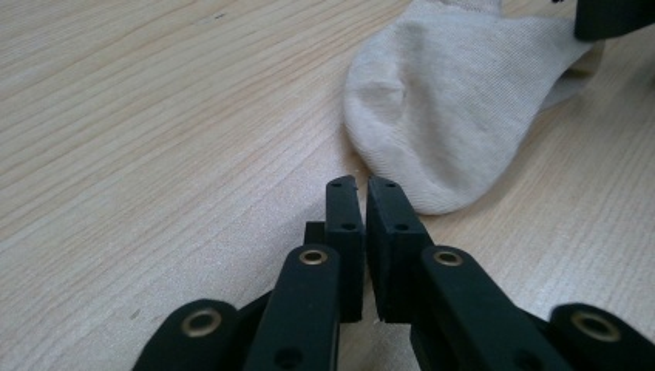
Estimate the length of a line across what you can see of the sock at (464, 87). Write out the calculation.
Physical size: about 6.6 cm
Endpoints: (393, 22), (522, 140)
Size in the image = sqrt((522 - 393)^2 + (140 - 22)^2) = 175 px
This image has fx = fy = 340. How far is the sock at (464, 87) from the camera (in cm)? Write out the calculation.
Distance from the camera = focal length * physical size / size in the image = 340 * 6.6 / 175 = 12.8 cm
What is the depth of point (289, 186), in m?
0.12
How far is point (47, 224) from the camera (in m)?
0.11
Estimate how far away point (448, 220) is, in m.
0.12
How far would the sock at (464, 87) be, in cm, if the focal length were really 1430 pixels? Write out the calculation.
Distance from the camera = focal length * physical size / size in the image = 1430 * 6.6 / 175 = 53.9 cm
